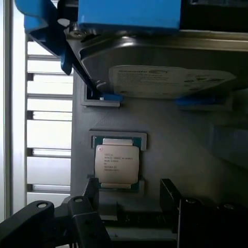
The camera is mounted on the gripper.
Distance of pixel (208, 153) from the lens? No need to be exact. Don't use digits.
twenty-one centimetres

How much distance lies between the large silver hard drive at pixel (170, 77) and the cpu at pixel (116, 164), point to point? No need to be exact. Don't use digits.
eleven centimetres

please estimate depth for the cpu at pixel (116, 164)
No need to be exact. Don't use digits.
nineteen centimetres

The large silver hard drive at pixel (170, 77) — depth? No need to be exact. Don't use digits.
ten centimetres

